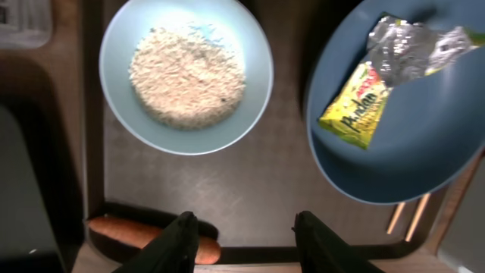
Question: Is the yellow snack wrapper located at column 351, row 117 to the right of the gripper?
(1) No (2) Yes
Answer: (2)

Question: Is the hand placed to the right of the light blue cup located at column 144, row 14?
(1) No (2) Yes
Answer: (2)

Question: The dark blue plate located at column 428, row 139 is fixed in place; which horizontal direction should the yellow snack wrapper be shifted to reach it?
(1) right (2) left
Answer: (1)

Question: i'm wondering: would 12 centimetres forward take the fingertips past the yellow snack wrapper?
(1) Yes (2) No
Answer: (2)

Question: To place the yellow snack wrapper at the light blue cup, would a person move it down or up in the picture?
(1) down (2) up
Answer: (2)

